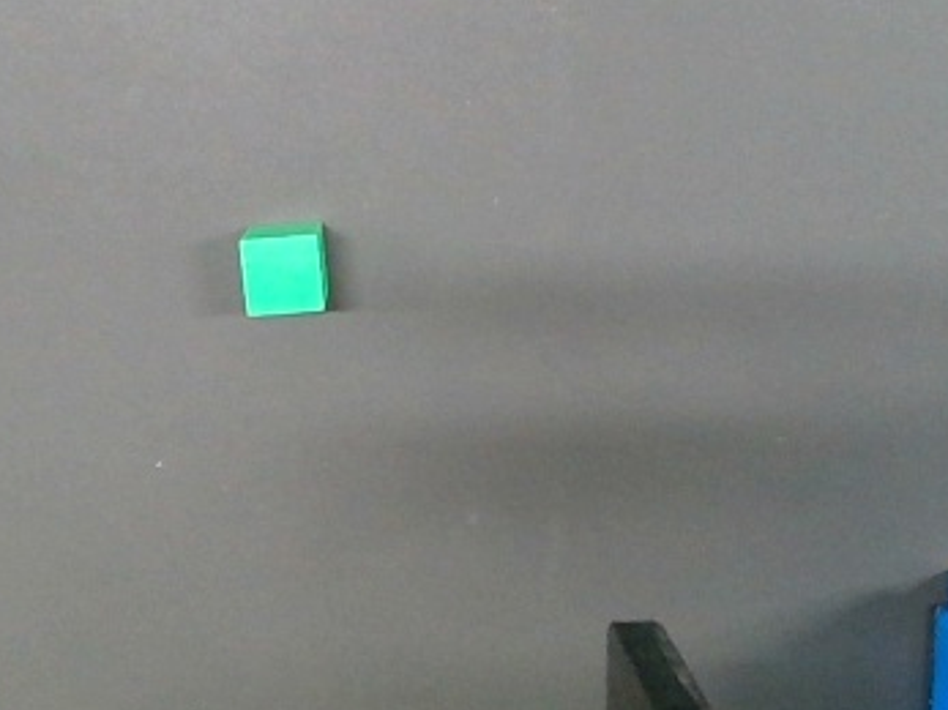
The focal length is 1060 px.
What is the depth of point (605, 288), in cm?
50.4
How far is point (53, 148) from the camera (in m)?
0.493
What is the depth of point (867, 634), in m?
0.545
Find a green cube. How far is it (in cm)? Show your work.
Position in the image: (285, 277)
Edges: (280, 224), (286, 313)
Apparent size = √((286 - 280)² + (313 - 224)²) = 89 px
Real size ≈ 4.1 cm
Depth = focal length × real size / apparent size = 1060 × 4.1 / 89 = 48.8 cm
